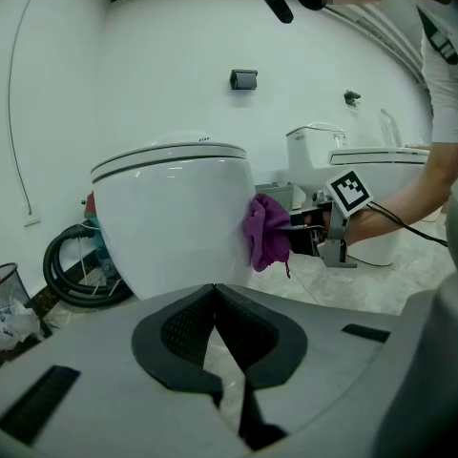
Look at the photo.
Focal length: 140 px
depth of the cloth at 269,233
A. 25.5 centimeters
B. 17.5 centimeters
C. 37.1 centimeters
A.
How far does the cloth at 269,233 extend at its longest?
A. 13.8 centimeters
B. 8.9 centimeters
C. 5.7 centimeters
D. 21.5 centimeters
A.
